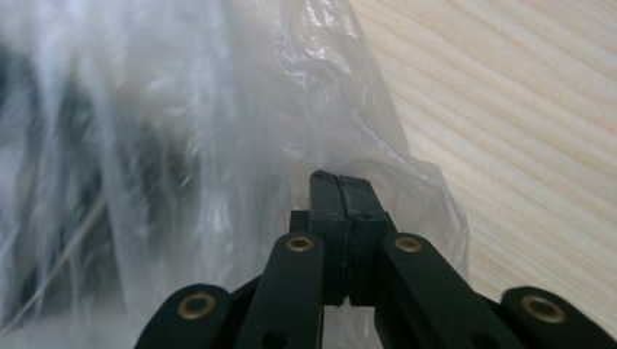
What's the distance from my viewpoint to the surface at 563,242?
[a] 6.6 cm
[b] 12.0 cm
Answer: [b] 12.0 cm
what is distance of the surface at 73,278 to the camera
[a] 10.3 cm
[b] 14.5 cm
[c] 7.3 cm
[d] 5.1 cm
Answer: [a] 10.3 cm
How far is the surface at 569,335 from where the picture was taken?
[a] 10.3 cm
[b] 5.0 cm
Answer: [b] 5.0 cm
